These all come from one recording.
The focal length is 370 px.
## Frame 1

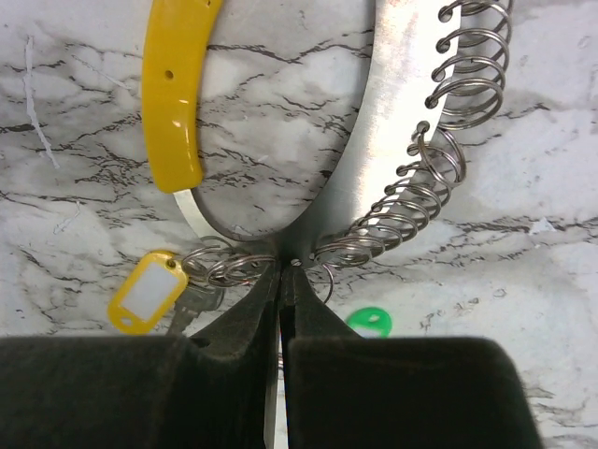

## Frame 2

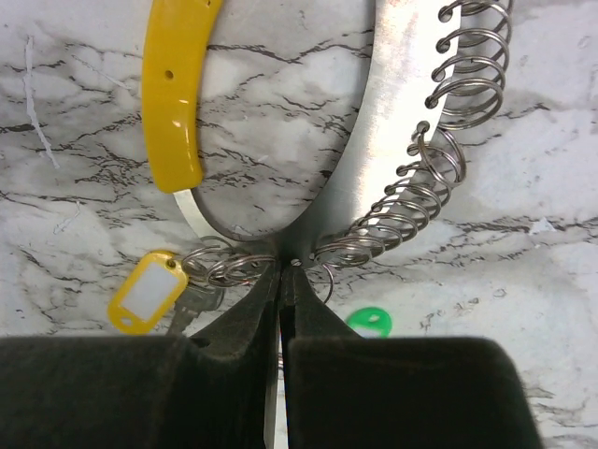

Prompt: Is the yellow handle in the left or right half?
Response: Left

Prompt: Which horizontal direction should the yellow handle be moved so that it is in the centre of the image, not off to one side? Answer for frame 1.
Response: Right

